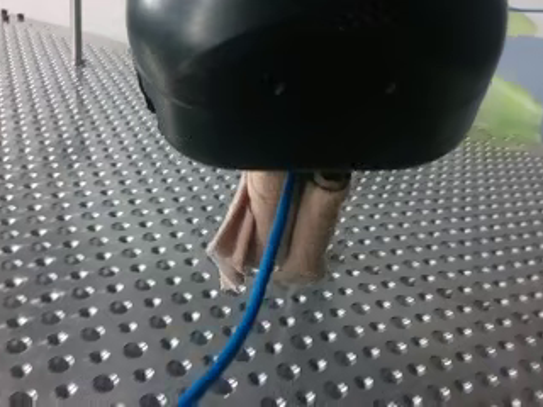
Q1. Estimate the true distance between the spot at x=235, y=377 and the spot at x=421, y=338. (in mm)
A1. 96 millimeters.

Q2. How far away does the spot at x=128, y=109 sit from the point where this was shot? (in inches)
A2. 18.7 inches.

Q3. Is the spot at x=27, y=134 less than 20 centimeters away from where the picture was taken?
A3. No.

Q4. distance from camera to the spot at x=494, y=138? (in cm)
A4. 58.8 centimeters.

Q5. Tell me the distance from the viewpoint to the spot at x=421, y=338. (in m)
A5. 0.245 meters.

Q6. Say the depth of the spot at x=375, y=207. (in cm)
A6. 36.9 centimeters.

